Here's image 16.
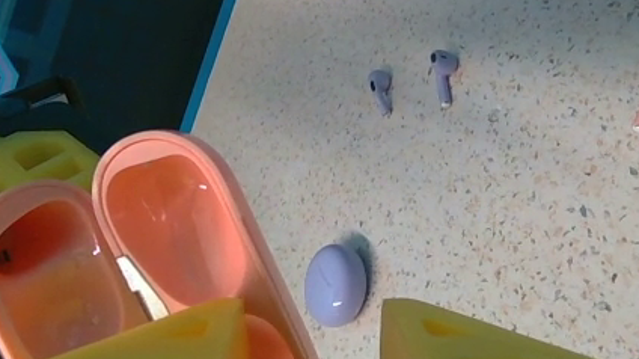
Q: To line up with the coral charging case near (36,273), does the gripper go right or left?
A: left
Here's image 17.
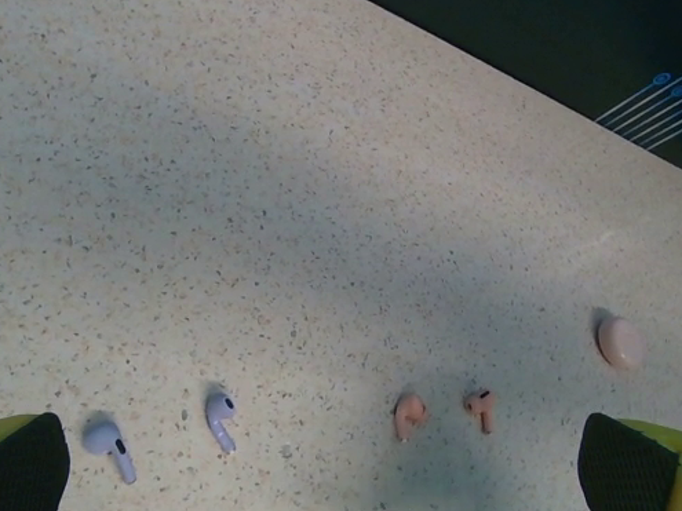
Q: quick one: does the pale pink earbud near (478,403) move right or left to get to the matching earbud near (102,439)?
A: left
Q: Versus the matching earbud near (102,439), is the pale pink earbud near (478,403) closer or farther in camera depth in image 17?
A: farther
